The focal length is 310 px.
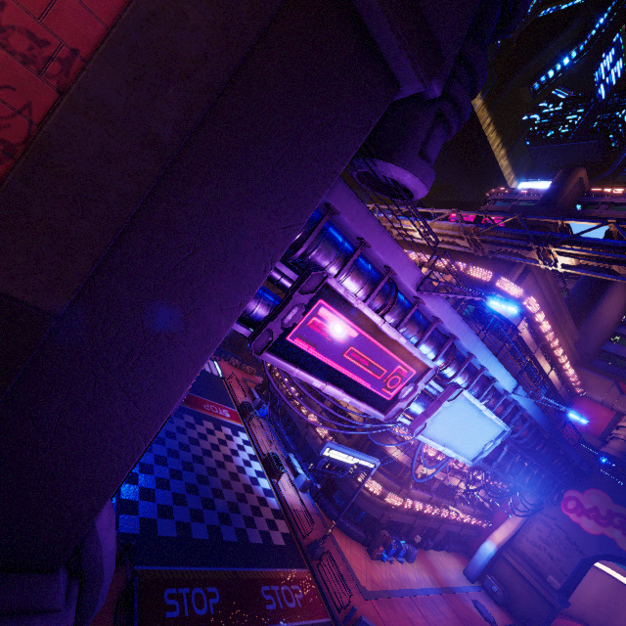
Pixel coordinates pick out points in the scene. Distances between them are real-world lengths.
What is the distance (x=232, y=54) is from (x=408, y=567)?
33519mm

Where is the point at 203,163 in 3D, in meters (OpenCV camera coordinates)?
(-1.96, -2.69, 5.64)

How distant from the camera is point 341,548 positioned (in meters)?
22.3

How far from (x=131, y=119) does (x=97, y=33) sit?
3.36 feet

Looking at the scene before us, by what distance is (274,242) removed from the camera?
6.73 meters

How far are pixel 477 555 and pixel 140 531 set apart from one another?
106 feet

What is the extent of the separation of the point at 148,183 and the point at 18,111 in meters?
1.53

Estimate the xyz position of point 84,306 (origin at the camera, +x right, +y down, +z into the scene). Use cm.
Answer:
(-402, -11, 551)

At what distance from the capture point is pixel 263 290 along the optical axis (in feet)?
31.8

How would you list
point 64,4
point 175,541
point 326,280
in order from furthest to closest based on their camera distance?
point 175,541 → point 326,280 → point 64,4

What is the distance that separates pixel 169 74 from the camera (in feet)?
13.4

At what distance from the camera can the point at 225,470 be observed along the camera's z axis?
22078 mm

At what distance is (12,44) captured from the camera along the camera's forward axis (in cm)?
359

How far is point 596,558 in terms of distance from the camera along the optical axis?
2991cm

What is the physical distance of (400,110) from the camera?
27.5 feet

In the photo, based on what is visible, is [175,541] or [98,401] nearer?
[98,401]

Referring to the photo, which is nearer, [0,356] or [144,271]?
[0,356]

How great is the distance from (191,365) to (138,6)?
18.7 feet

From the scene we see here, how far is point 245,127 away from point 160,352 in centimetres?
465

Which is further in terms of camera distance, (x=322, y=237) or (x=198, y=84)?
(x=322, y=237)

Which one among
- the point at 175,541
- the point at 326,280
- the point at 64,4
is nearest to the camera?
the point at 64,4

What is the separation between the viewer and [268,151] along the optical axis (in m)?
6.07

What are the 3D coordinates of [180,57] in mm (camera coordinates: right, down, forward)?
(-1727, -3333, 4078)
